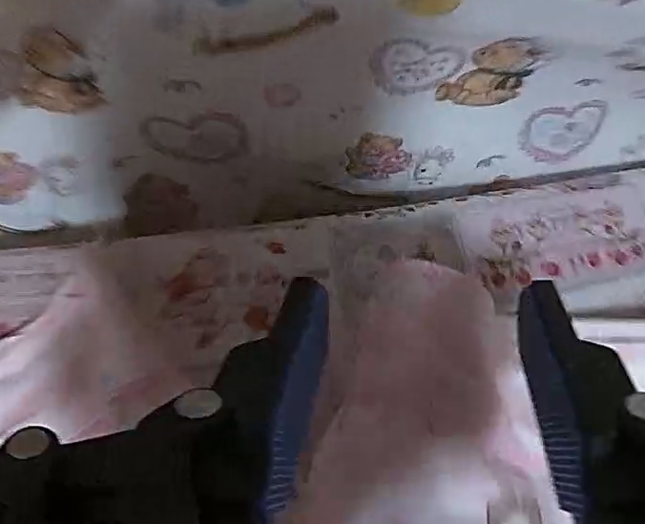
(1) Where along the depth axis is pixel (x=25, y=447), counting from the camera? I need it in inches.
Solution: 3.1 in
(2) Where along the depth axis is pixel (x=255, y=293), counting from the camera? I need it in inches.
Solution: 6.9 in
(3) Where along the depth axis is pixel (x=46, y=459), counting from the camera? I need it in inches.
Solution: 3.0 in
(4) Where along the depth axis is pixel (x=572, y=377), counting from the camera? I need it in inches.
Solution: 3.5 in
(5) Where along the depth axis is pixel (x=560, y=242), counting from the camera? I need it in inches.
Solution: 7.4 in
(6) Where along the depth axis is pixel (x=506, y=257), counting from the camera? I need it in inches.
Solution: 7.3 in
